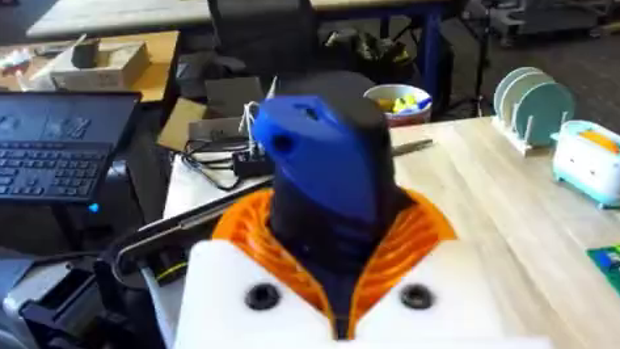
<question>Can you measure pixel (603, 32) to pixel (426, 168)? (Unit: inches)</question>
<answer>151.1 in</answer>
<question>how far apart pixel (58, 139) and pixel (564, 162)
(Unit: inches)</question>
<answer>35.8 in</answer>
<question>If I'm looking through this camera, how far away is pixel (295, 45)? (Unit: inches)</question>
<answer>85.7 in</answer>
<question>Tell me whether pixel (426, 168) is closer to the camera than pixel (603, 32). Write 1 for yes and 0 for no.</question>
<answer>1</answer>
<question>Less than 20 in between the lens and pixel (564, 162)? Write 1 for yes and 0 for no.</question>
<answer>0</answer>
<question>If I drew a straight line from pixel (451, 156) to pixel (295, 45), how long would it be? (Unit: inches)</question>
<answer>58.0 in</answer>
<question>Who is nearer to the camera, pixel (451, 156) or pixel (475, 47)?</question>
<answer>pixel (451, 156)</answer>
